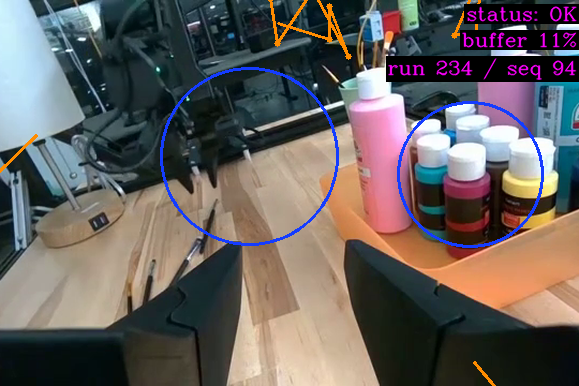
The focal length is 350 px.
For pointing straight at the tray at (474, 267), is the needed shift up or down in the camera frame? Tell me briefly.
Go down.
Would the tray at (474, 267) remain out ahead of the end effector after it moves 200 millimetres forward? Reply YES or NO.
NO.
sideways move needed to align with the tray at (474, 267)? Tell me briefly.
122 millimetres to the right, approximately.
